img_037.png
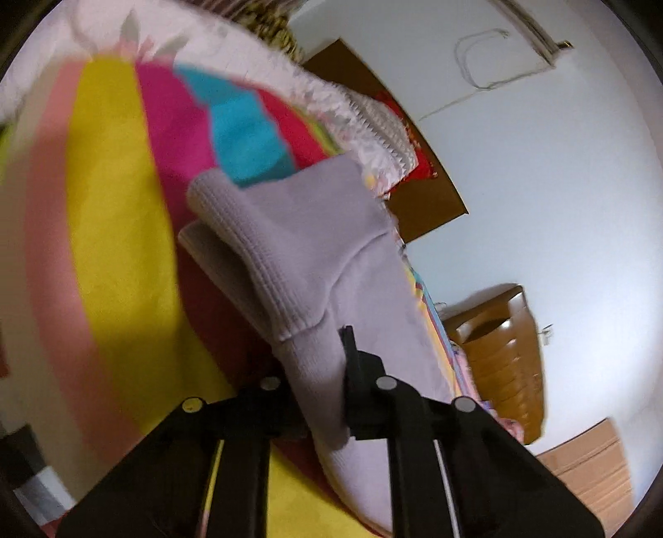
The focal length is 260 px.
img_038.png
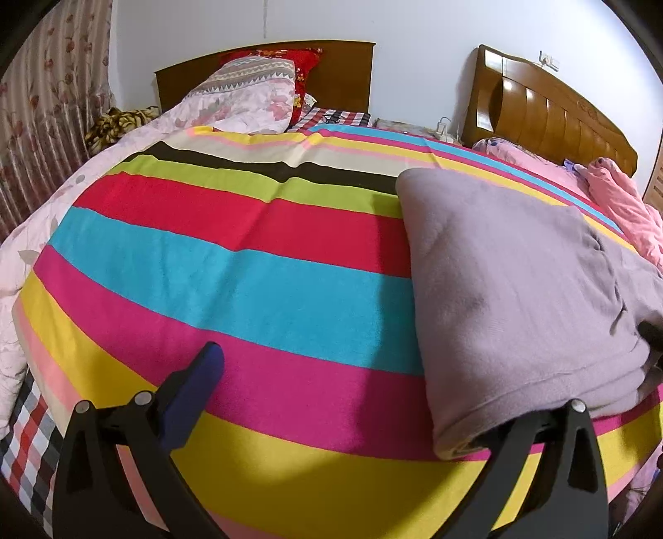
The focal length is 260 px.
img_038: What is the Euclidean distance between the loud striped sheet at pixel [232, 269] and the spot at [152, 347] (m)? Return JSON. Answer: {"result_m": 0.07}
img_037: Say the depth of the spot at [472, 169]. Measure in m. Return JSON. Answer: {"result_m": 1.28}
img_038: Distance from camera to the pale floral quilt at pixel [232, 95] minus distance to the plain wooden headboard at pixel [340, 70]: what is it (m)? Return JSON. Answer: {"result_m": -0.24}
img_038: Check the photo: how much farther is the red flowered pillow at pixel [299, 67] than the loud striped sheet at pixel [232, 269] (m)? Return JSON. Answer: {"result_m": 0.82}
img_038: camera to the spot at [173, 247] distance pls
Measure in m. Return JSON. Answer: {"result_m": 0.16}
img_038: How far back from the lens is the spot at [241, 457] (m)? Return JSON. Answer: {"result_m": 0.08}
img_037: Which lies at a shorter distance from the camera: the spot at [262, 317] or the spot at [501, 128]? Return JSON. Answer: {"result": "spot at [262, 317]"}
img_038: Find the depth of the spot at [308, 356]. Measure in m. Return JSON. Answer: {"result_m": 0.12}
